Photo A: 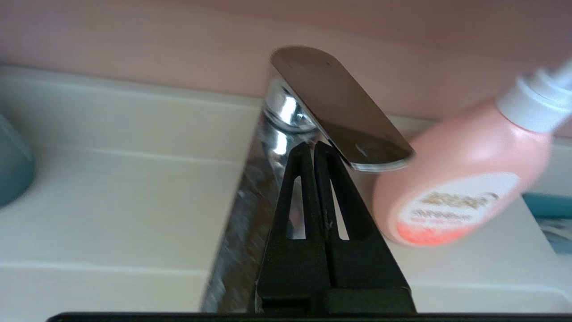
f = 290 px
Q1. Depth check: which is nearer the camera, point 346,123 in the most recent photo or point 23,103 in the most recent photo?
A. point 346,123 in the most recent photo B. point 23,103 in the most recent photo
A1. A

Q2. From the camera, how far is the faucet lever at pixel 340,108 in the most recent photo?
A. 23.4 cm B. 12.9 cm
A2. B

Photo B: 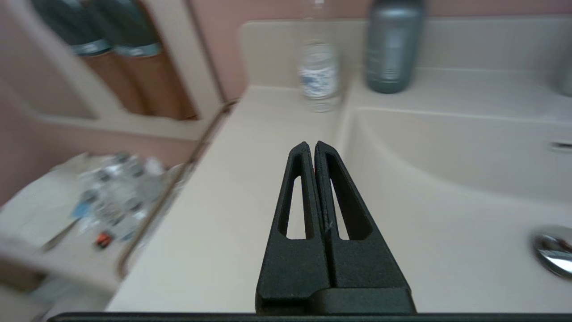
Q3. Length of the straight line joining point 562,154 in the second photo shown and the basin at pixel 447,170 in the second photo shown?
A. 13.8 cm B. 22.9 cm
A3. A

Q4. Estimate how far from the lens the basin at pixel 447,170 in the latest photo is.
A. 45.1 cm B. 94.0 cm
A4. A

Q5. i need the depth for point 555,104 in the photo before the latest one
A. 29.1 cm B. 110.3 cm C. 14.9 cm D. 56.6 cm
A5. C

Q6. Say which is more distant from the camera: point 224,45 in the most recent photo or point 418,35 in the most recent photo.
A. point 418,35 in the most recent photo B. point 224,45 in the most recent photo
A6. B

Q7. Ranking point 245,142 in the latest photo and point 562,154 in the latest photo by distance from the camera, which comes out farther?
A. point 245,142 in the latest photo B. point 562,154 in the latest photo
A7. A

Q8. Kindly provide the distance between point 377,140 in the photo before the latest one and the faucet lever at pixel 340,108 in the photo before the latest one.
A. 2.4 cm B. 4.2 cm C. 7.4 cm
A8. A

